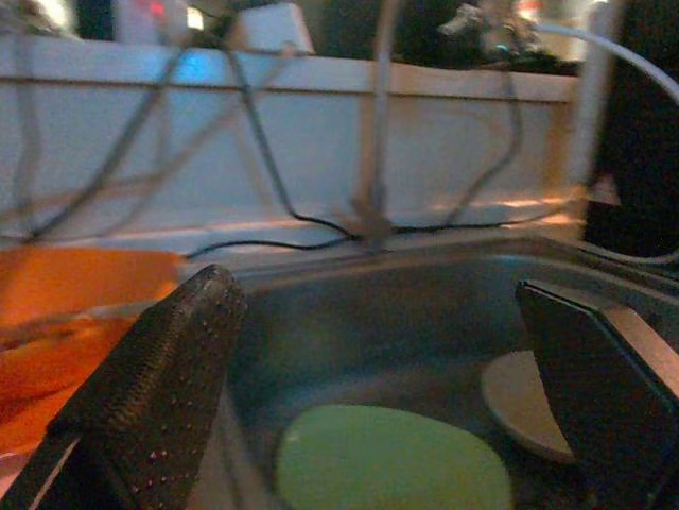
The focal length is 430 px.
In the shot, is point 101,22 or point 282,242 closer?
point 101,22

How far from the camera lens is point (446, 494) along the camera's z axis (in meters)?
0.422

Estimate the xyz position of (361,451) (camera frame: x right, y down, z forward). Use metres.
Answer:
(0.019, 0.208, 0.467)

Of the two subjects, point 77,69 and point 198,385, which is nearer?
point 198,385

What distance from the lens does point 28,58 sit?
39.6cm

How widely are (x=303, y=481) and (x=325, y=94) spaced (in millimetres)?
433

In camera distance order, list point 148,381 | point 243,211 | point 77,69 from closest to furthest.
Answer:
point 148,381 → point 77,69 → point 243,211

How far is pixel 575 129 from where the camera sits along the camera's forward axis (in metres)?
0.606

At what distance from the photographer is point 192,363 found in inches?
2.98

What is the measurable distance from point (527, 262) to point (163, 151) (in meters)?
0.485

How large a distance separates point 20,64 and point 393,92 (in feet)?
1.308

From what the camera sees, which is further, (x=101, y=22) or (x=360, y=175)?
(x=360, y=175)

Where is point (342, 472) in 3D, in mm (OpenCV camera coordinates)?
(-2, 218, 439)

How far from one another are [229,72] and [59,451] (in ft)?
1.577

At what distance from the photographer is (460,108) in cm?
61.7

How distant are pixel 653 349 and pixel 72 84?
1.667ft

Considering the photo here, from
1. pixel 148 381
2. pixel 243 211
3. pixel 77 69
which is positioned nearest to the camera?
pixel 148 381

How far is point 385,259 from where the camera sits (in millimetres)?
559

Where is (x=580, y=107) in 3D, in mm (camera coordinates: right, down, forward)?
(329, -210, 594)

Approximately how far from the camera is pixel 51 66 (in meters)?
0.404

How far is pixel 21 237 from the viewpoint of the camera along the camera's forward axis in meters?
0.426

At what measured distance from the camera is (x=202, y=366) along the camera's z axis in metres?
0.079

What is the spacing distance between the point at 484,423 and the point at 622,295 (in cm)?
22.6
